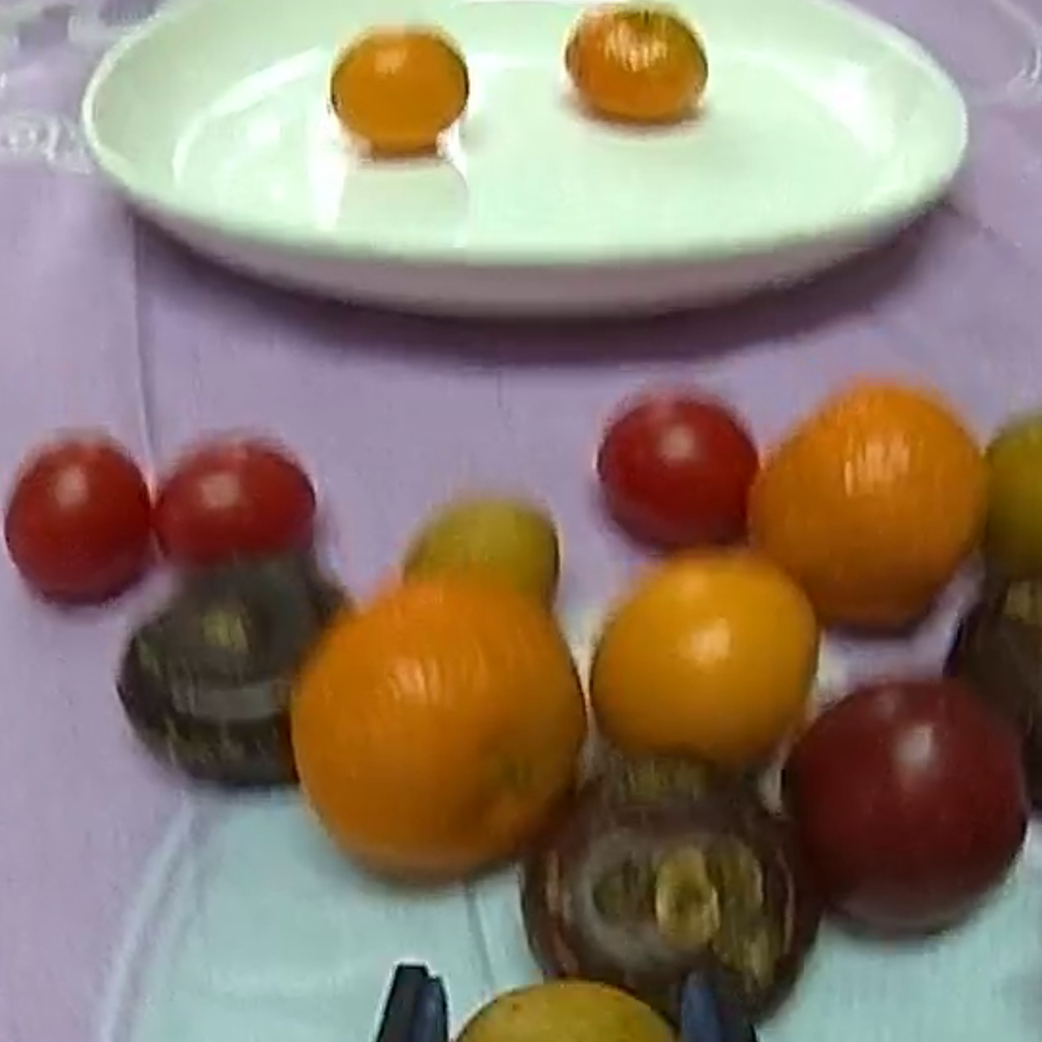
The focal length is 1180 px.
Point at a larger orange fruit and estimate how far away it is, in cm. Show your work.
Position in the image: (436, 714)
Edges: (304, 793), (570, 660)
Size in the image = √((570 − 304)² + (793 − 660)²) = 297 px
True size ≈ 4.2 cm
Depth = focal length × true size ÷ size in the image = 1180 × 4.2 ÷ 297 = 16.7 cm
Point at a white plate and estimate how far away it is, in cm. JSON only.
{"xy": [829, 133], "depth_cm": 32.9}
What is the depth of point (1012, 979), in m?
0.173
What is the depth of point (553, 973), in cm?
15.8
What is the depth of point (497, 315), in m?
0.270
